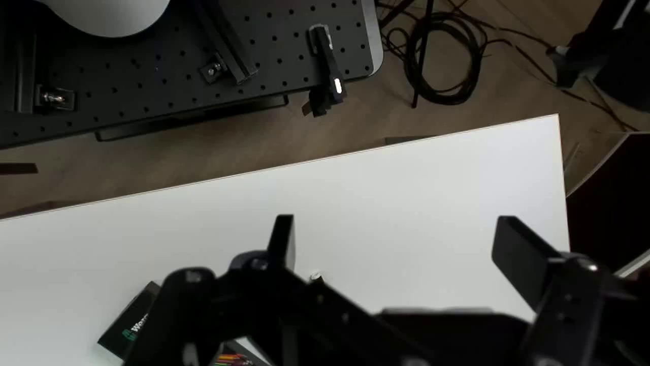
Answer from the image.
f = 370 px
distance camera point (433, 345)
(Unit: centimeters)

About 8.5cm.

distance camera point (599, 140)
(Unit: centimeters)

About 162.7cm.

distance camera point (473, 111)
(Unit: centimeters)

About 148.0cm.

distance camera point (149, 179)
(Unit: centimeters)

About 123.0cm.

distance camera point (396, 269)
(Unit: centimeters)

About 62.5cm.

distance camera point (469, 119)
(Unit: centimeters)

About 148.0cm.

